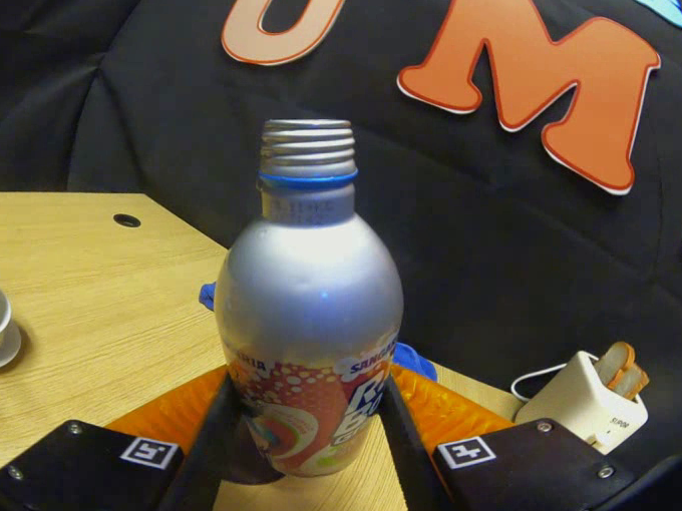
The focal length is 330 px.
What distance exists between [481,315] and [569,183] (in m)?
0.248

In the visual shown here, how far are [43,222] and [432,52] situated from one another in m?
0.672

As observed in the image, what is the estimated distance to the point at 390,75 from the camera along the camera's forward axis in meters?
0.390

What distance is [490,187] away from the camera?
0.388 metres

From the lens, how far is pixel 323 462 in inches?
4.98

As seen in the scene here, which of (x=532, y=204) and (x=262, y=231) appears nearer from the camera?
(x=262, y=231)

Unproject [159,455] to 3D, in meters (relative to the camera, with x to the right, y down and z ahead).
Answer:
(-0.049, 0.068, 0.064)

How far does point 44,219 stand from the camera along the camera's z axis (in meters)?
0.356

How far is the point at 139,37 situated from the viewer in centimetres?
46.9

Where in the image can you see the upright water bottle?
(310, 303)

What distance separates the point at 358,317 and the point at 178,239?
1.787 ft

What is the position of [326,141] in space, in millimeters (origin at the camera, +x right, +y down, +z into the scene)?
(-3, -34, 79)

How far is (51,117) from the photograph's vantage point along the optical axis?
445mm

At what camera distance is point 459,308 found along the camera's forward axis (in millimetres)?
455

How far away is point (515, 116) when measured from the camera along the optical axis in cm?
34.0

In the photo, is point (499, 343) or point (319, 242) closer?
point (319, 242)

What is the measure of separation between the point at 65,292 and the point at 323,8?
0.612 metres

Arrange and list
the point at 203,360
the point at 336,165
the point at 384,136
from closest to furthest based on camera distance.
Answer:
the point at 336,165
the point at 203,360
the point at 384,136
